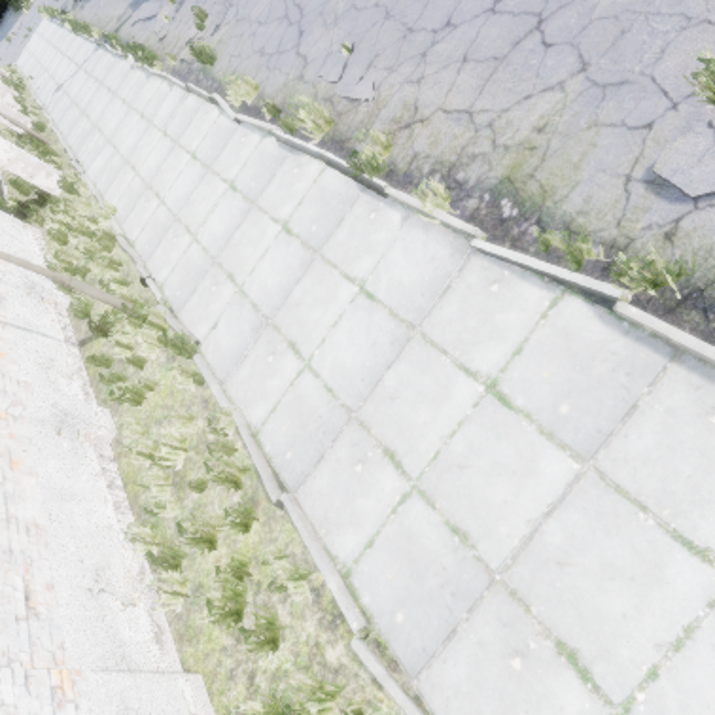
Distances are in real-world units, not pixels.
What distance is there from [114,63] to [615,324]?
57.7 ft

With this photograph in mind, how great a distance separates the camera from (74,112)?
58.5ft

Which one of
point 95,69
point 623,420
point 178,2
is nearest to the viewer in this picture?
point 623,420

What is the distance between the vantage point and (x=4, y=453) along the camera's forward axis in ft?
22.8

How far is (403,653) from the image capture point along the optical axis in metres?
4.66

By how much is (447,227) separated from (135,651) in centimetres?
504

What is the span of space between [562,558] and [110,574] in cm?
471

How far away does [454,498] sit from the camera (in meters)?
4.80

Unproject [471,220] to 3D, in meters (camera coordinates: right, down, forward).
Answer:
(1.07, -1.32, 5.73)

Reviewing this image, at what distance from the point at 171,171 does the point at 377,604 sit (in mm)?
8942

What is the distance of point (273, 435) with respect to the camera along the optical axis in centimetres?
645

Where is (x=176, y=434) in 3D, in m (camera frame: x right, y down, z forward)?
(-2.21, 0.91, 7.33)

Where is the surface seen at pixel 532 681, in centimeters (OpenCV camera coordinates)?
(108, 202, 404)

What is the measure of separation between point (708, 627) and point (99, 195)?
13.0 meters

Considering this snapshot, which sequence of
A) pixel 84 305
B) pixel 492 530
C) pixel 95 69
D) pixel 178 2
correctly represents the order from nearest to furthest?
1. pixel 492 530
2. pixel 84 305
3. pixel 178 2
4. pixel 95 69

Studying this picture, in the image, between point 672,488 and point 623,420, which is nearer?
point 672,488

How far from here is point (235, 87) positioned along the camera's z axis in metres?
9.89

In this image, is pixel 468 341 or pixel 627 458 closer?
pixel 627 458

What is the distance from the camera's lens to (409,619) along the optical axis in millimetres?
4722

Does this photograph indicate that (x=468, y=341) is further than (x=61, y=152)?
No

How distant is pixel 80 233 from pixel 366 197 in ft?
27.2

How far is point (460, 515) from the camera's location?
4.72 meters

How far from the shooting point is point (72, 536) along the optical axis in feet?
21.6
